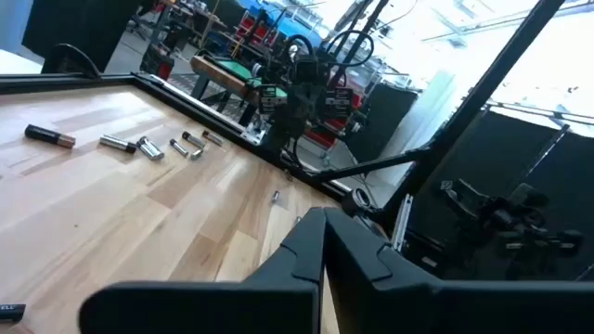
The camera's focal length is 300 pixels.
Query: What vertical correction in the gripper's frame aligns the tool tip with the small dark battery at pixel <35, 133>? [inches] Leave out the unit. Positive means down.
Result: 1.0
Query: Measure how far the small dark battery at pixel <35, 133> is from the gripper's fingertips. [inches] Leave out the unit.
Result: 16.6
